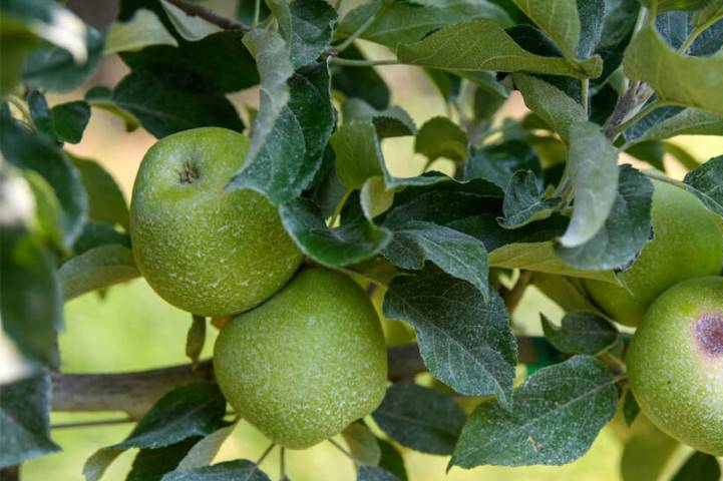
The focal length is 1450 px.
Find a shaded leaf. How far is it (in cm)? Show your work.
Location: (543, 418)
Edge pixels: (452, 462), (613, 384)
Size in the image = √((613 − 452)² + (462 − 384)²) = 179 px
True size ≈ 7.0 cm
Depth = focal length × true size / size in the image = 1450 × 7.0 / 179 = 56.7 cm
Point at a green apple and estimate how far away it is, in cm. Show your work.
Location: (207, 226)
Edge pixels: (164, 138), (245, 309)
Size in the image = √((245 − 164)² + (309 − 138)²) = 189 px
True size ≈ 6.8 cm
Depth = focal length × true size / size in the image = 1450 × 6.8 / 189 = 52.2 cm
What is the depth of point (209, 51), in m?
0.650
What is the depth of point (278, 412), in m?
0.546
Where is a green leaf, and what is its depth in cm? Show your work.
Location: (487, 53)
Edge pixels: (399, 45), (600, 67)
Size in the image = √((600 − 399)² + (67 − 45)²) = 202 px
True size ≈ 7.4 cm
Depth = focal length × true size / size in the image = 1450 × 7.4 / 202 = 53.1 cm
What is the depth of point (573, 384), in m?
0.587
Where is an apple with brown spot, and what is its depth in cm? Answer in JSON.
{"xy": [719, 367], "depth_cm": 54.0}
